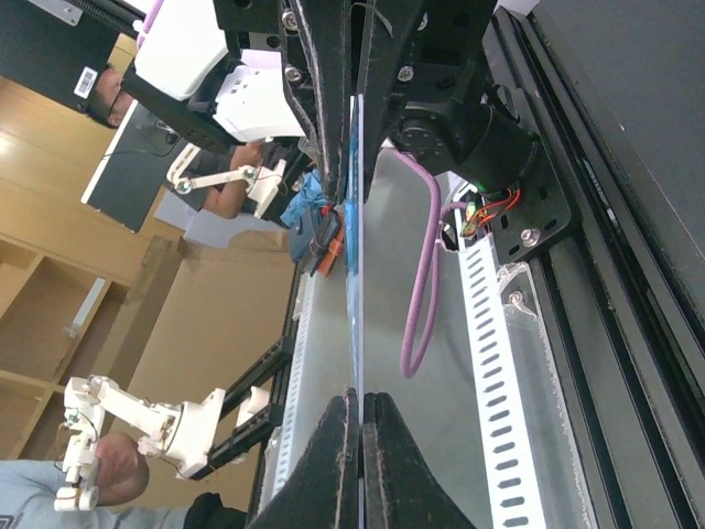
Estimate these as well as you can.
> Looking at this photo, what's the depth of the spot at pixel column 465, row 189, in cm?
46.2 cm.
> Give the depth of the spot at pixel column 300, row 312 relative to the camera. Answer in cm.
76.9 cm.
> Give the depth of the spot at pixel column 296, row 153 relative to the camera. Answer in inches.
51.7 in.
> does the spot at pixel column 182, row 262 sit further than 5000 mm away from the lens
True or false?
False.
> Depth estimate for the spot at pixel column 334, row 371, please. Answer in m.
0.558 m.
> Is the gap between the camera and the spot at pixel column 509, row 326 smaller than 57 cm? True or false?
True.
